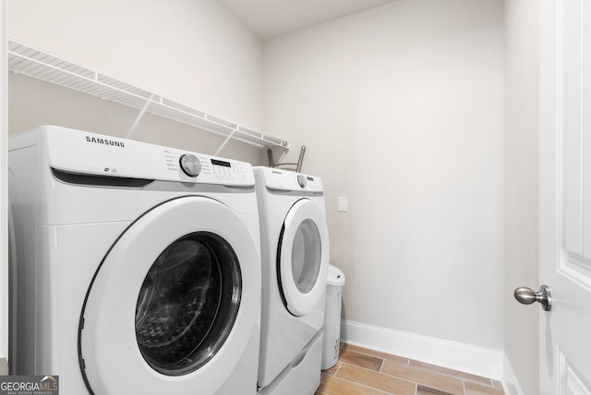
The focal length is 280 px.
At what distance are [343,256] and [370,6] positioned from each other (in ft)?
6.06

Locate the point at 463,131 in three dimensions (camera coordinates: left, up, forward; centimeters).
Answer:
(-106, 42, 175)

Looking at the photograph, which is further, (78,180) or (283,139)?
(283,139)

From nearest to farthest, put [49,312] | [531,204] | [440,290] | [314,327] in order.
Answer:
[49,312] < [531,204] < [314,327] < [440,290]

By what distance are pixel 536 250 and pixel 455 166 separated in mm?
824

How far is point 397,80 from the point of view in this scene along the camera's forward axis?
1.94m

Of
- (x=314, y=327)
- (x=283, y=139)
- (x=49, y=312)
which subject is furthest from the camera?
(x=283, y=139)

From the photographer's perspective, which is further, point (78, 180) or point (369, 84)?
point (369, 84)

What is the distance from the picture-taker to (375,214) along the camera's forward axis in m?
2.01

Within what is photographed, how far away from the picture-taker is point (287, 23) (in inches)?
87.4

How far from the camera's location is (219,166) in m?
0.89

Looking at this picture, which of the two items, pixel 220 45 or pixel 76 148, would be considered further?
pixel 220 45

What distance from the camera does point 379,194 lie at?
1995 millimetres

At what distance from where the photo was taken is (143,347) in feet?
2.34

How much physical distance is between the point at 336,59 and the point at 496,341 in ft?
7.19

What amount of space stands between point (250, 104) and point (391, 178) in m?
1.29

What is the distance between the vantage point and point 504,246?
5.39 ft

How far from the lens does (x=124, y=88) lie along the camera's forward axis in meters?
1.22

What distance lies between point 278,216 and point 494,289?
1.46m

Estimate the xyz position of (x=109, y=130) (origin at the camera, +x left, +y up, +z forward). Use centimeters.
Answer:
(91, 32, 135)

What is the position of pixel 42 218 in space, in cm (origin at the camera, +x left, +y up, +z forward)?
(47, -4, 52)

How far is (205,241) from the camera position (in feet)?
2.81

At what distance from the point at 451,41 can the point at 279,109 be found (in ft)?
4.34
